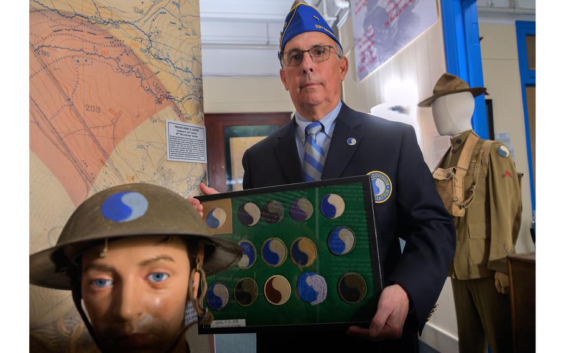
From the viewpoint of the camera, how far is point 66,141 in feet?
4.12

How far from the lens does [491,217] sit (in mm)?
2240

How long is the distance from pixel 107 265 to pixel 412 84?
3.10 metres

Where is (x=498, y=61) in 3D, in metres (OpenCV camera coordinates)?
(2.27, -1.22, 4.05)

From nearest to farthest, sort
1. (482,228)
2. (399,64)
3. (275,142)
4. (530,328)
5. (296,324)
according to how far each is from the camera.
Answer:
(296,324) < (275,142) < (530,328) < (482,228) < (399,64)

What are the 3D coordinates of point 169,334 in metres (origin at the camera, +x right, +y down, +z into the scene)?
(-0.24, 0.33, 0.81)

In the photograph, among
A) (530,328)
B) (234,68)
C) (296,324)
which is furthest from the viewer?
(234,68)

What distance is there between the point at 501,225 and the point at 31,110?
7.56ft

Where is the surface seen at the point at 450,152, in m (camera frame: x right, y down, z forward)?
(1.10, -0.16, 2.54)

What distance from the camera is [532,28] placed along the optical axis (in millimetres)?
3783

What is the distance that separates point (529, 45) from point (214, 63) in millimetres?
4148

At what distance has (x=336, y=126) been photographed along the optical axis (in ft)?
4.56

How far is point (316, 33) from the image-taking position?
140cm

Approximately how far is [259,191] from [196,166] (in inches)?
24.5

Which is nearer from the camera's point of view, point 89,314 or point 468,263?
point 89,314

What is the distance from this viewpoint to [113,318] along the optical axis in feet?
2.49

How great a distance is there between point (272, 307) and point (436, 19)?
262 centimetres

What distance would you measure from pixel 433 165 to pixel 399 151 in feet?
6.41

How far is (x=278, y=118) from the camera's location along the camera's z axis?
6289 millimetres

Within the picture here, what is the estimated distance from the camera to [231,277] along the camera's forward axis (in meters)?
1.14

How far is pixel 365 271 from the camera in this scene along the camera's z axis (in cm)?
104

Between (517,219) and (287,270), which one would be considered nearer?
(287,270)
